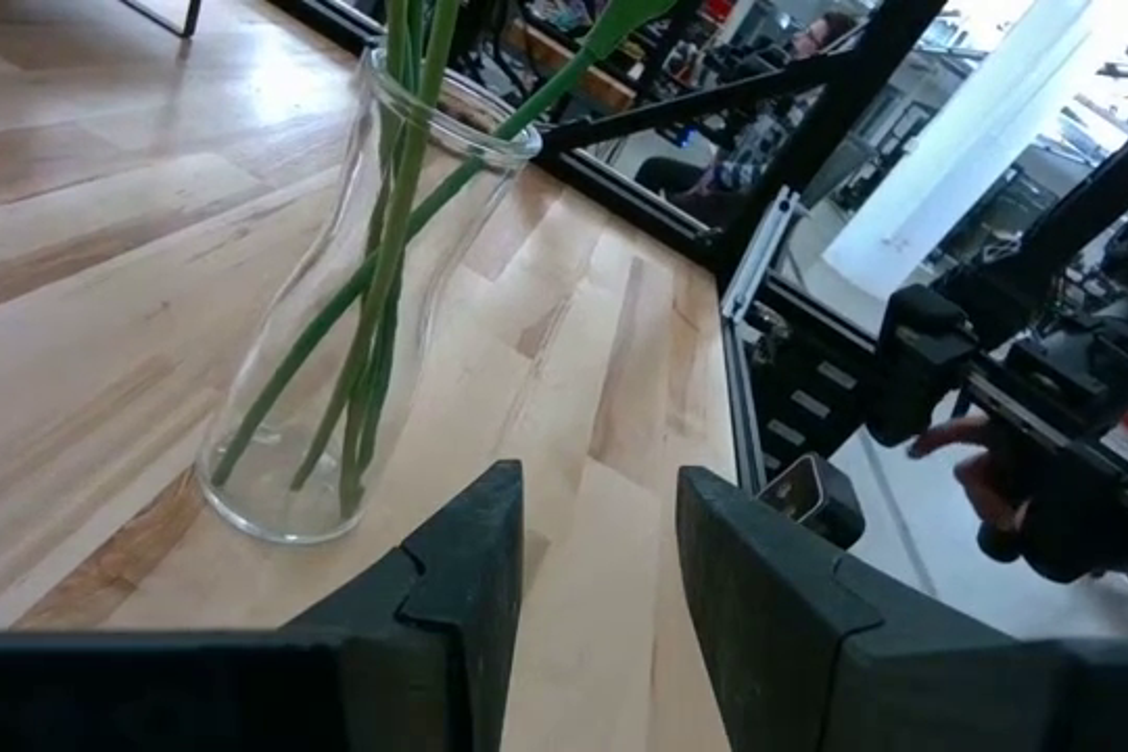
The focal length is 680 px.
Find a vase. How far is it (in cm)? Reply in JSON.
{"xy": [314, 414], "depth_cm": 20.2}
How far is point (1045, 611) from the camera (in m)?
2.603
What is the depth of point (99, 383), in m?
0.225
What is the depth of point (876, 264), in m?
4.187
